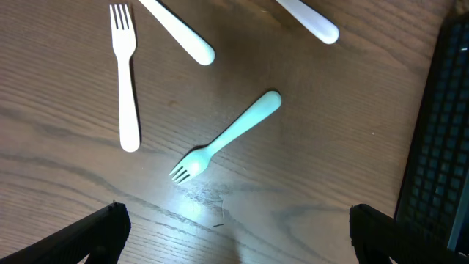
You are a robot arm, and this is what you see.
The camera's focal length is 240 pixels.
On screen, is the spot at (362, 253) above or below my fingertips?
The spot at (362, 253) appears below the fingertips in the picture.

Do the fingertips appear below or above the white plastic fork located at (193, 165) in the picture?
The fingertips appear below the white plastic fork located at (193, 165) in the picture.

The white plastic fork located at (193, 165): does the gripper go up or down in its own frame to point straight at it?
For pointing at the white plastic fork located at (193, 165), the required vertical shift in the gripper's frame is down.

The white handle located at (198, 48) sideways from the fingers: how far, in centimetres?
For the white handle located at (198, 48): 4.3 cm left.

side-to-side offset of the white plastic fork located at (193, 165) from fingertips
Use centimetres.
I'd say 4.9 cm left.

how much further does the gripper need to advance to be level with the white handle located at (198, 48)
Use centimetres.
21.2 cm.

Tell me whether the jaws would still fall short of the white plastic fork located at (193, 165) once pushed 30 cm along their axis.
No.

